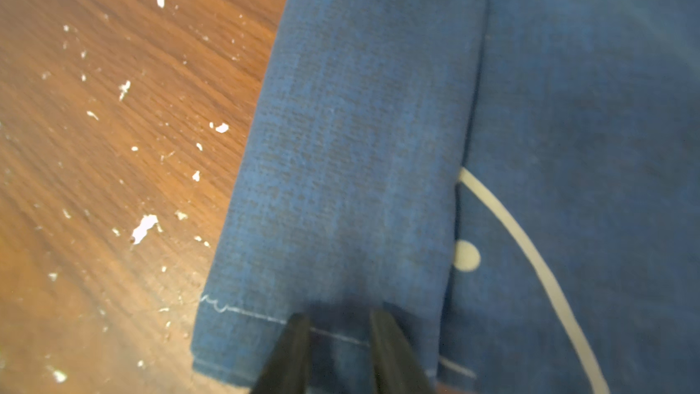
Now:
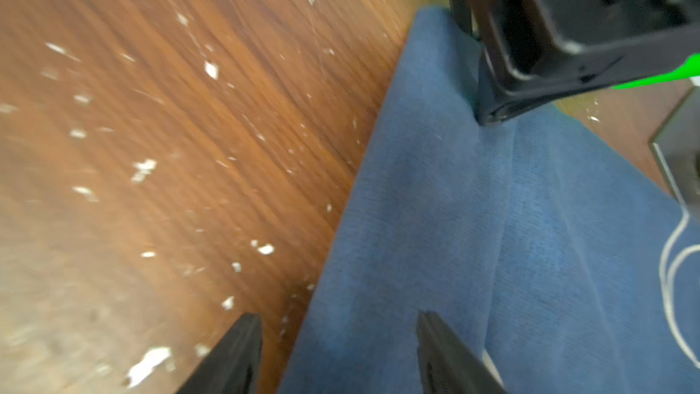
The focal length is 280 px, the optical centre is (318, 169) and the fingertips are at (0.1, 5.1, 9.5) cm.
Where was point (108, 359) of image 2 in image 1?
[117, 225]
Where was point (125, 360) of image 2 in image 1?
[130, 225]
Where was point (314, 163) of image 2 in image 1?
[255, 44]
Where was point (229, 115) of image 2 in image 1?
[178, 30]
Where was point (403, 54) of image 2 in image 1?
out of view
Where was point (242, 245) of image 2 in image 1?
[201, 129]
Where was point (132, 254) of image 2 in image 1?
[125, 150]
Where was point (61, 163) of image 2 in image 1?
[78, 100]
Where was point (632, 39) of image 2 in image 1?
out of view
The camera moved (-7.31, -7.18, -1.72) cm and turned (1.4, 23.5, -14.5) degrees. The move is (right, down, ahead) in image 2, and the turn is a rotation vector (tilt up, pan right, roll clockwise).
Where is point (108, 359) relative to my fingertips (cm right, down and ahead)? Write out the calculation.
Same point in image 1: (117, 225)
Lens distortion: small
Corrected for the turn = (117, 225) rotated by (-1.4, -23.5, 14.5) degrees = (-169, 164)
Shift in x = -169 - 108 = -277 px
Pixels from centre = -169 - 318 = -487 px
Depth = (focal length * move right - pixels from centre * move ahead) / shift = (280 * (-7.31) - (-487) * (-1.72)) / (-277) = (-2046.8 - 837.64) / (-277) = -2884.44 / (-277) = 10.4 cm
Right of the camera ~ -7.9 cm
Down from the camera ~ 6.6 cm
Offset = (right, down, depth) - fingertips = (-7.9, 6.6, 10.4) - (0.1, 5.1, 9.5) = (-8.0, 1.5, 0.9) cm
Between the fingers? no
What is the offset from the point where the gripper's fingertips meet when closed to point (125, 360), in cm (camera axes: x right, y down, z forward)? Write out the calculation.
Same point in image 1: (130, 225)
Lens distortion: small
Corrected for the turn = (130, 225) rotated by (-1.4, -23.5, 14.5) degrees = (-137, 169)
Shift in x = -137 - 125 = -262 px
Pixels from centre = -137 - 318 = -455 px
Depth = (focal length * move right - pixels from centre * move ahead) / shift = (280 * (-7.31) - (-455) * (-1.72)) / (-262) = (-2046.8 - 782.6) / (-262) = -2829.4 / (-262) = 10.8 cm
Right of the camera ~ -7.5 cm
Down from the camera ~ 6.9 cm
Offset = (right, down, depth) - fingertips = (-7.5, 6.9, 10.8) - (0.1, 5.1, 9.5) = (-7.6, 1.8, 1.3) cm
Between the fingers? no
